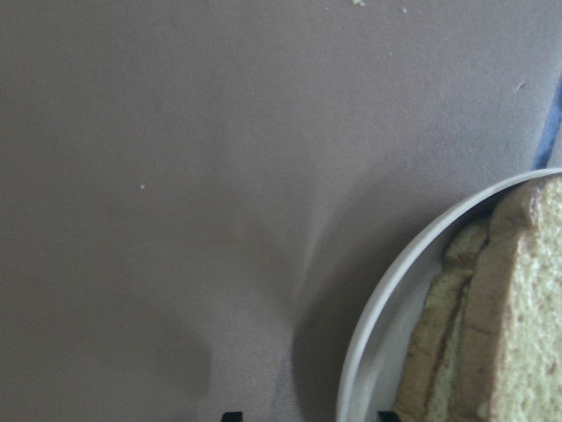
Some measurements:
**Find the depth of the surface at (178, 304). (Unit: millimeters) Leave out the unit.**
155

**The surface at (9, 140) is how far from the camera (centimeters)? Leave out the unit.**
12.9

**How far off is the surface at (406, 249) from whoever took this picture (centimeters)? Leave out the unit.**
18.1

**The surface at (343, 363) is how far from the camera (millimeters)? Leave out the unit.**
185

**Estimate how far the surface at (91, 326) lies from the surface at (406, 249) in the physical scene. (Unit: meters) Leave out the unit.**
0.130

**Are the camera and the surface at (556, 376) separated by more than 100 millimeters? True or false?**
True.

